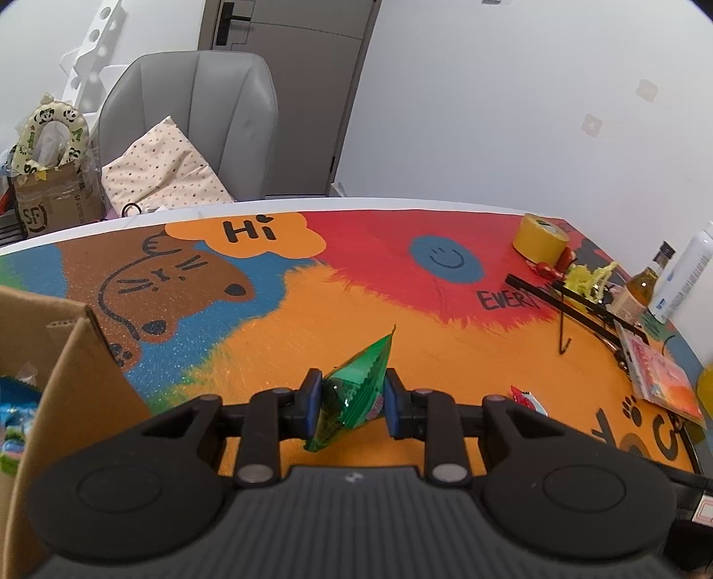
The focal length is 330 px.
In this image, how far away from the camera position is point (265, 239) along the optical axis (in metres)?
0.318

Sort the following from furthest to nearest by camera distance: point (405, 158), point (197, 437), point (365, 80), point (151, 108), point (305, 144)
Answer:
point (305, 144) > point (365, 80) > point (405, 158) > point (151, 108) > point (197, 437)

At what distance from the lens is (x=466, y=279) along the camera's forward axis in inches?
13.73

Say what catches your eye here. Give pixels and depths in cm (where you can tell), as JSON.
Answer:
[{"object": "flat colourful packet", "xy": [664, 379]}, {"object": "grey chair", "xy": [192, 120], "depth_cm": 69.9}, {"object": "black hanger", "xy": [575, 307]}, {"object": "cardboard box", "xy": [67, 370]}, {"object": "green snack packet", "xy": [357, 392], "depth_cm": 13.1}, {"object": "white bottle", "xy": [682, 276]}]

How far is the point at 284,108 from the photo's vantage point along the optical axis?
1537mm

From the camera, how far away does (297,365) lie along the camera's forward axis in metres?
0.219

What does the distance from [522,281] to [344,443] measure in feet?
0.936

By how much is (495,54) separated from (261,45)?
3.623 ft

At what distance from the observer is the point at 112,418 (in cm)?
9.5

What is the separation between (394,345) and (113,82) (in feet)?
5.283

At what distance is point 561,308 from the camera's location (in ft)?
1.136

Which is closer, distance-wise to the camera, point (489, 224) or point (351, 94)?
point (489, 224)

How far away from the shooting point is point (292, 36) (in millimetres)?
1254

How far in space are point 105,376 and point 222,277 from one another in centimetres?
17.7

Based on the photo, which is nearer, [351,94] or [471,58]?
[471,58]

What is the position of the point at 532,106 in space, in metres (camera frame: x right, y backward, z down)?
(0.520, -0.739, -0.553)

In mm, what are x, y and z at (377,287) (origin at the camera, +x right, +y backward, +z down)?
(23, -302, -10)

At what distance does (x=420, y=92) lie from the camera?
115.6 centimetres
